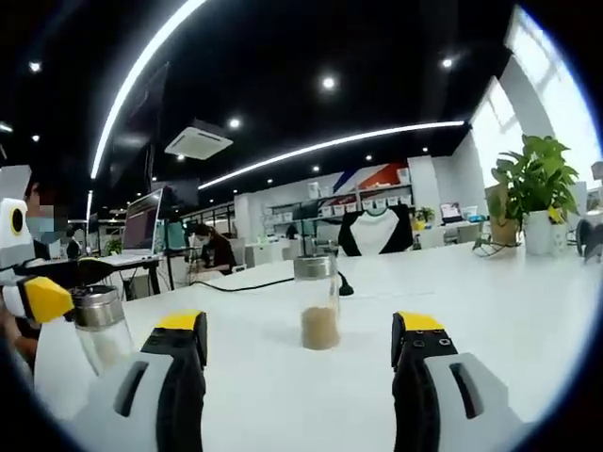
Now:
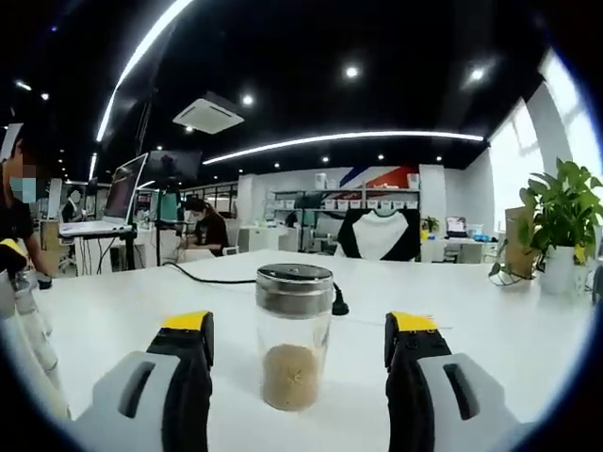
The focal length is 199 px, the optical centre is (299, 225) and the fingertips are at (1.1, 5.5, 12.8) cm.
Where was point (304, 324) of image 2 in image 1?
[323, 282]
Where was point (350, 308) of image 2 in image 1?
[355, 290]
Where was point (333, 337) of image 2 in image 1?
[343, 308]
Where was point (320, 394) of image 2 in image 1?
[339, 340]
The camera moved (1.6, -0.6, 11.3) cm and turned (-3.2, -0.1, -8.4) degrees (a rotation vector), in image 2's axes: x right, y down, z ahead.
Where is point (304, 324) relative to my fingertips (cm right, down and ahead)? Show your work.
Same point in image 1: (323, 282)
Lens distortion: too large to triangulate
Depth ≈ 11.2 cm
Right of the camera ≈ 0.3 cm
Down from the camera ≈ 6.1 cm
Offset = (right, down, depth) − fingertips = (0.3, 6.1, 11.2) − (1.1, 5.5, 12.8) = (-0.8, 0.6, -1.6) cm
Would the fingertips close on that exact spot? yes
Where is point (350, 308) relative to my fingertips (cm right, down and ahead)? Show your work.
Same point in image 1: (355, 290)
Lens distortion: small
With the camera's turn undone = (355, 290) rotated by (3.2, 0.1, 8.4) degrees = (345, 285)
Shift in y = 285 − 308 = -23 px
Pixels from centre = 285 − 225 = 60 px
Depth = (focal length × move down − pixels from centre × move ahead) / shift = (199 × (-0.6) − 60 × 11.3) / (-23) = (-119.4 − 678) / (-23) = -797.4 / (-23) = 34.7 cm
Right of the camera ≈ 9.8 cm
Down from the camera ≈ 15.9 cm
Offset = (right, down, depth) − fingertips = (9.8, 15.9, 34.7) − (1.1, 5.5, 12.8) = (8.7, 10.4, 21.9) cm
Would the fingertips close on that exact spot? no
